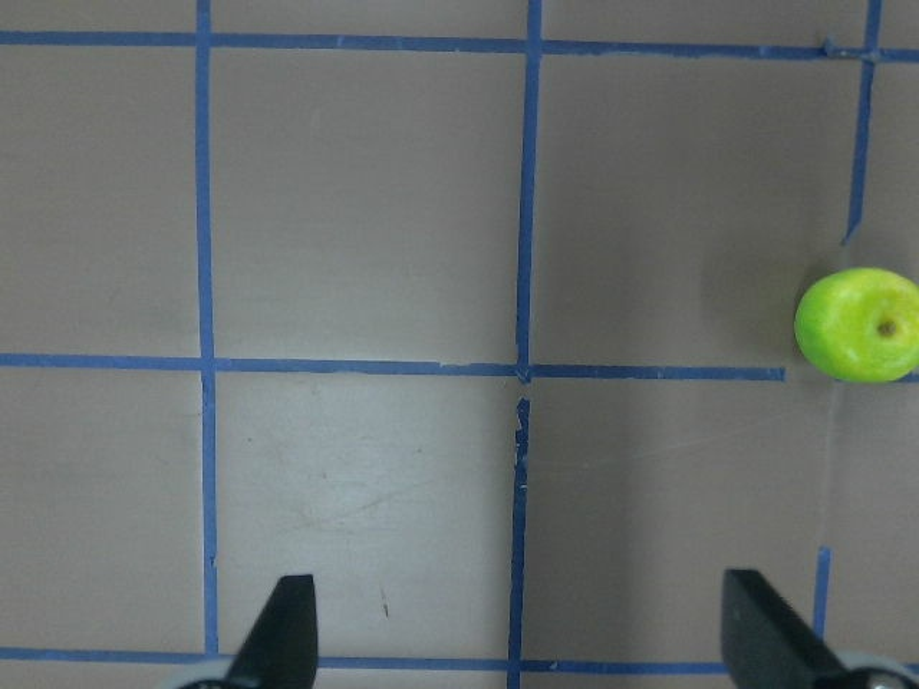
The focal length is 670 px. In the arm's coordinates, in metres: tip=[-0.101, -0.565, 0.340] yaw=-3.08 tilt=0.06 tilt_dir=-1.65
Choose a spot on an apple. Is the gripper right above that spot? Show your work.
Apple: pixel (856, 319)
Where the gripper would land: (479, 399)
Gap right in the picture ~ 0.250 m
Gap up in the picture ~ 0.056 m
Picture right, in the arm's axes = (cos(yaw), sin(yaw)) = (cos(-3.08), sin(-3.08)) = (-0.998, -0.062)
Picture up, in the arm's axes = (-sin(yaw), cos(yaw)) = (0.062, -0.998)
Move = gap right * picture right + gap up * picture up = 0.250 * (-0.998, -0.062) + 0.056 * (0.062, -0.998) = (-0.246, -0.071) m
Goal = tip + move = (-0.101, -0.565) + (-0.246, -0.071) = (-0.347, -0.636) m
Length of the move = sqrt((-0.246)**2 + (-0.071)**2) = 0.256 m
Lined up (within 0.02 m)? 0.256 >= 0.02, so no
